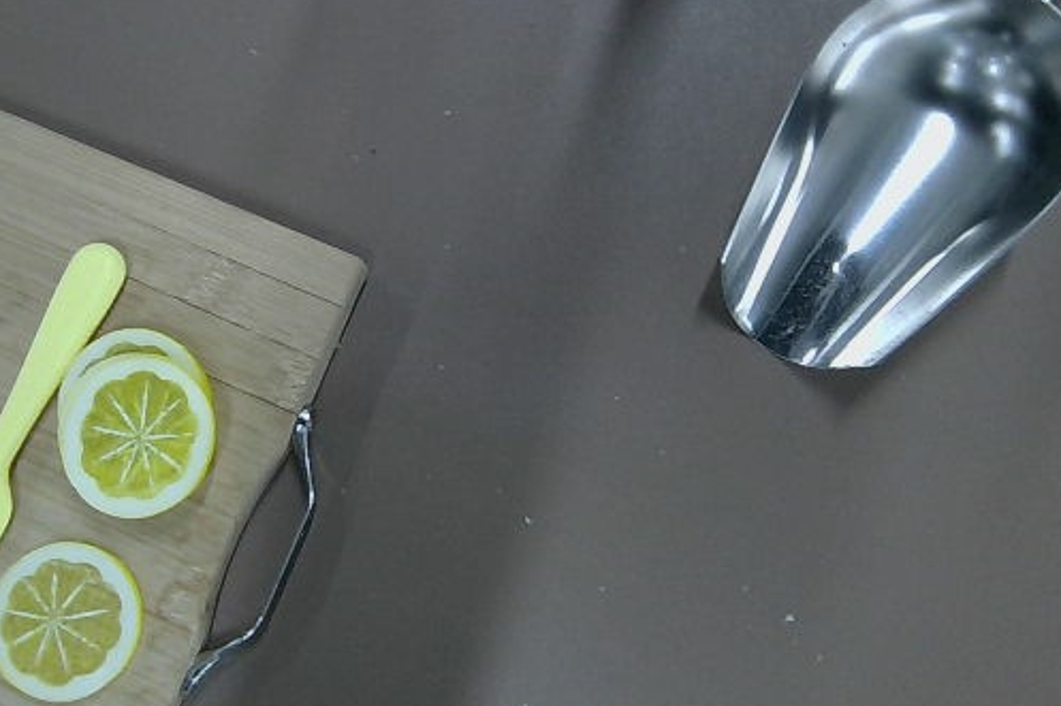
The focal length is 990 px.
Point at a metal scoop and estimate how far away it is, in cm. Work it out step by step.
Pixel: (910, 175)
Edge pixels: (862, 6), (1060, 195)
Apparent size = √((1060 - 862)² + (195 - 6)²) = 274 px
Actual size ≈ 9.5 cm
Depth = focal length × actual size / apparent size = 990 × 9.5 / 274 = 34.3 cm
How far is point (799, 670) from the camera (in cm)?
36.5
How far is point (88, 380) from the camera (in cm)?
36.8
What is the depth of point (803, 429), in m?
0.375
